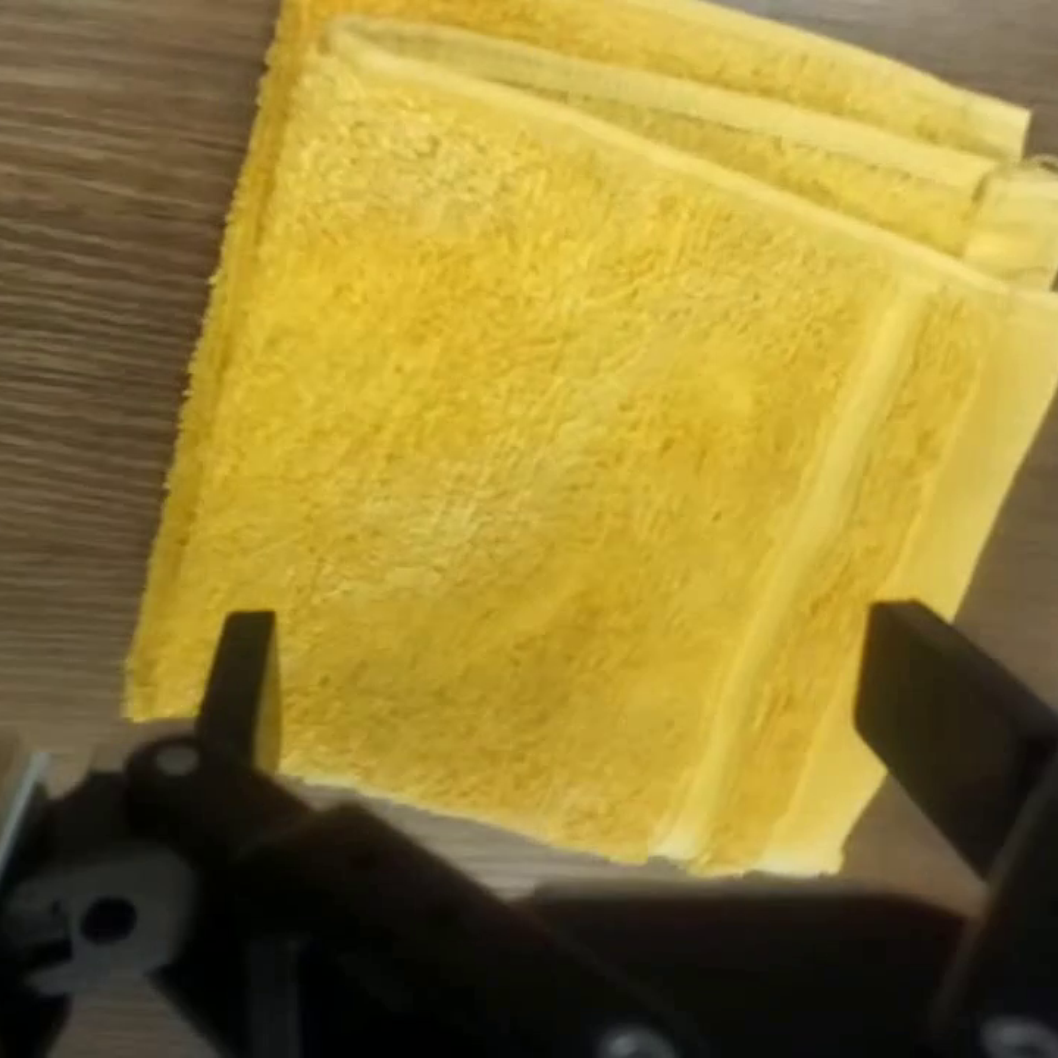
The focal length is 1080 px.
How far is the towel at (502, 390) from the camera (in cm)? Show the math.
True size ≈ 17.7 cm
Opposite edges: (209, 314), (992, 518)
Size in the image = √((992 - 209)² + (518 - 314)²) = 809 px
Distance from the camera = focal length × true size / size in the image = 1080 × 17.7 / 809 = 23.6 cm
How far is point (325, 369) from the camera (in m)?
0.230
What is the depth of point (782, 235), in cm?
22.2
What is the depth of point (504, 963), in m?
0.078
